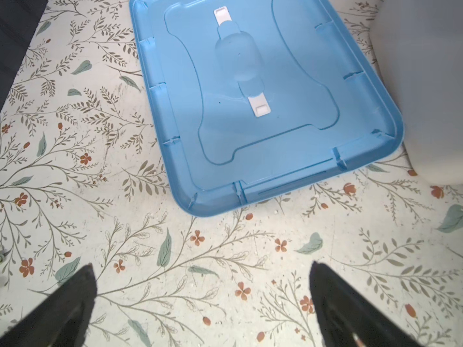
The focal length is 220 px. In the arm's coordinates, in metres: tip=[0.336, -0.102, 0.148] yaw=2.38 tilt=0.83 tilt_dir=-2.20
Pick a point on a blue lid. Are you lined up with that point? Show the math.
Blue lid: pixel (275, 111)
Spot straight below the gripper: (219, 255)
Error right in the image ≈ 0.068 m
Error up in the image ≈ 0.143 m
Image right, in the arm's axes = (cos(yaw), sin(yaw)) = (cos(2.38), sin(2.38)) = (-0.724, 0.690)
Image up, in the arm's axes = (-sin(yaw), cos(yaw)) = (-0.690, -0.724)
Move = error right × image right + error up × image up = 0.068 × (-0.724, 0.690) + 0.143 × (-0.690, -0.724) = (-0.148, -0.057) m
Target = tip + move = (0.336, -0.102) + (-0.148, -0.057) = (0.188, -0.159) m
Length of the move = √((-0.148)² + (-0.057)²) = 0.159 m
Lined up (within 0.02 m)? 0.159 ≥ 0.02, so no
